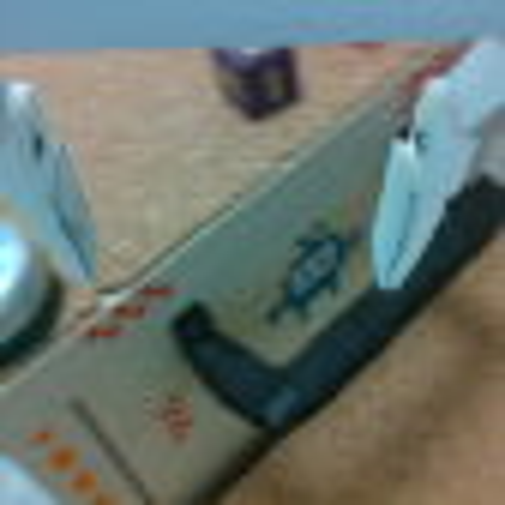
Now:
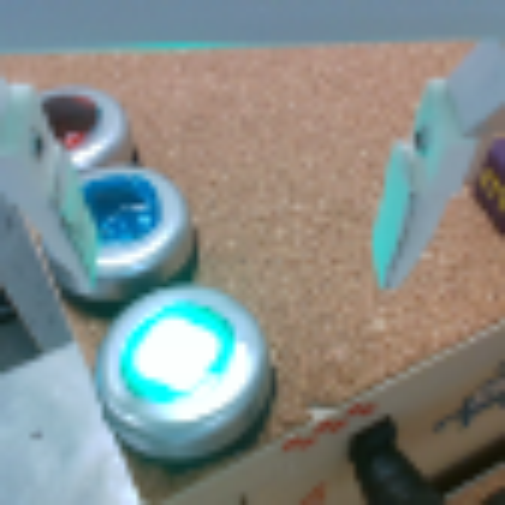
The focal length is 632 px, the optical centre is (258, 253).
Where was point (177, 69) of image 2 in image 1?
out of view
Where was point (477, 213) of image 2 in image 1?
[231, 110]
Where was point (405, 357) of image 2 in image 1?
[180, 234]
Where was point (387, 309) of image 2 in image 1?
[161, 202]
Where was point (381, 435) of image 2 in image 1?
[199, 322]
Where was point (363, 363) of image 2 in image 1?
[143, 248]
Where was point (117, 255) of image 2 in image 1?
out of view
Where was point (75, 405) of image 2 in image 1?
out of view
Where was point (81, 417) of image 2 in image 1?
out of view
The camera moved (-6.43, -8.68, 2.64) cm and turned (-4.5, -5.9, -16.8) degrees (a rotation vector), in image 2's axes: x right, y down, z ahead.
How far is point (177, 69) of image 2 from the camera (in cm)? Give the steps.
In image 1: out of view, so can't triangulate
Estimated depth ≈ 43.3 cm
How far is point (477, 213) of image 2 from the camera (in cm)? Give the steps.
In image 1: (231, 110)
Lens distortion: small
With the camera's turn undone = (231, 110) rotated by (4.5, 5.9, 16.8) degrees = (346, 65)
Parallax in y = 65 - 213 = -148 px
Pixels from centre = 65 - 253 = -188 px
Depth = (focal length * move down - pixels from centre * move ahead) / parallax = (632 * (-8.68) - (-188) * 2.64) / (-148) = (-5485.76 - (-496.32)) / (-148) = -4989.44 / (-148) = 33.7 cm
